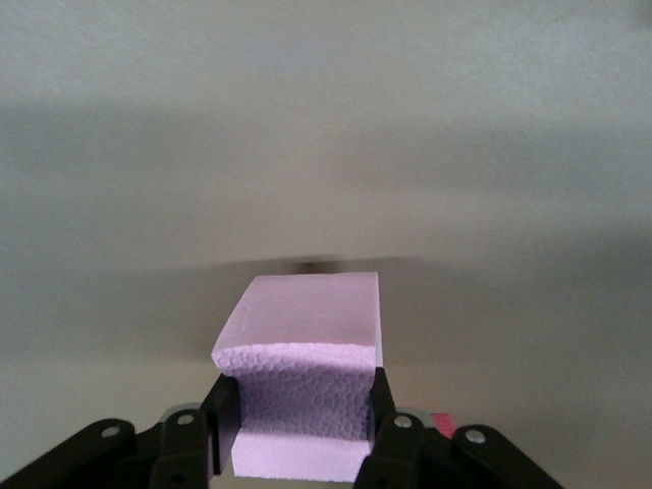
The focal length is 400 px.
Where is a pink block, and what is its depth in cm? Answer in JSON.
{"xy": [300, 338], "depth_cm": 13.5}
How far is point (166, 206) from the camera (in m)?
0.207
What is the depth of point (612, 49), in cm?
18.5
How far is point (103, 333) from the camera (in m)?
0.234
